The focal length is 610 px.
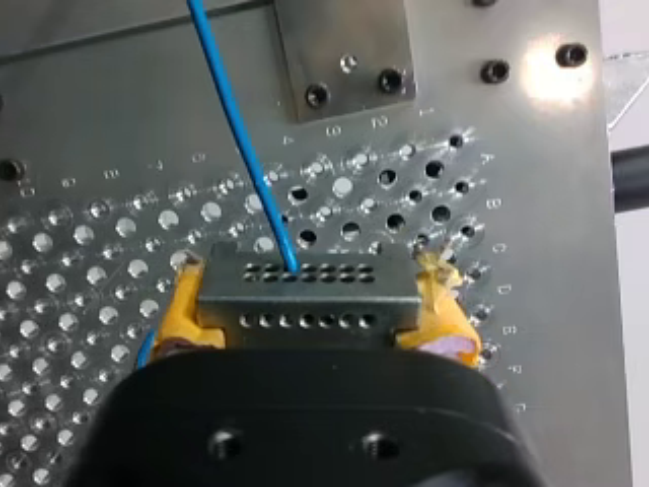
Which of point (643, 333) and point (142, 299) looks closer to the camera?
point (142, 299)

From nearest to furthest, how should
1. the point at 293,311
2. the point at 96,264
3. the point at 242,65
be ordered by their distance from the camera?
the point at 293,311, the point at 242,65, the point at 96,264

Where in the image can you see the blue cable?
(238, 132)

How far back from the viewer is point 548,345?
28.4cm

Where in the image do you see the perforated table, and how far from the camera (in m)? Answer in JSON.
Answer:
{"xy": [31, 305], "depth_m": 0.287}

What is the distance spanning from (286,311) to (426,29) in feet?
0.567

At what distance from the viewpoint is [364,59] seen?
0.819 feet

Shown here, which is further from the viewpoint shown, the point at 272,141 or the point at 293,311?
the point at 272,141

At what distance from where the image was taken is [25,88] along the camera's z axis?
0.855 feet

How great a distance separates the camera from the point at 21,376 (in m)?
0.296

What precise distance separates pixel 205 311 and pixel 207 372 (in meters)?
0.036

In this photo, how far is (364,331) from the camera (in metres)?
0.121

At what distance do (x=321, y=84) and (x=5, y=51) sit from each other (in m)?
0.136

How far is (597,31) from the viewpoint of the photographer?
0.813 feet

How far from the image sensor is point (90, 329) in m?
0.289

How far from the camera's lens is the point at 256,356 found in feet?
0.286

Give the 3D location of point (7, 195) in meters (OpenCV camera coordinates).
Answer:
(-0.144, -0.022, 0.273)

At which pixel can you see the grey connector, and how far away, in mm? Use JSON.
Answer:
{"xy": [305, 276], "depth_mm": 124}

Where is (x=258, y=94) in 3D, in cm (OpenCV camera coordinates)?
(-2.8, -6.3, 25.9)

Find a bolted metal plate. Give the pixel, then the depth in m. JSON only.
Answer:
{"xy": [339, 49], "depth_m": 0.249}

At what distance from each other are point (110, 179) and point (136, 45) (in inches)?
2.32
